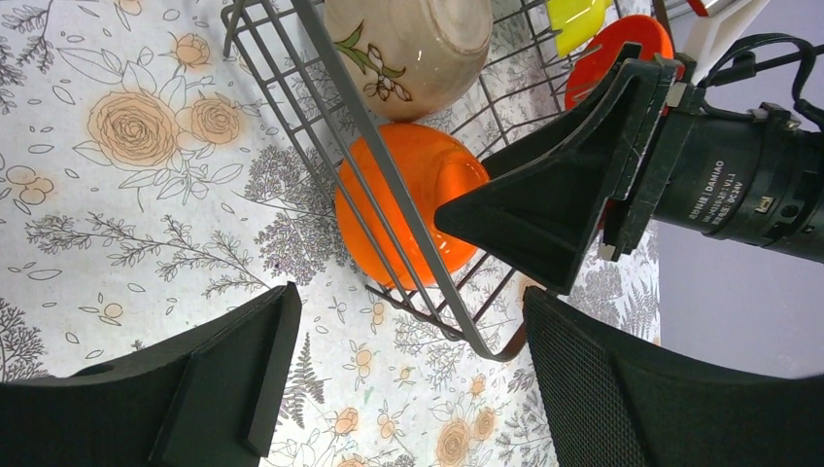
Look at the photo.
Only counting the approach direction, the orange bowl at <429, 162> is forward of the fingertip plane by 0.115 m.
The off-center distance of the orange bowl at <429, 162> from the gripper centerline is 0.011 m right.
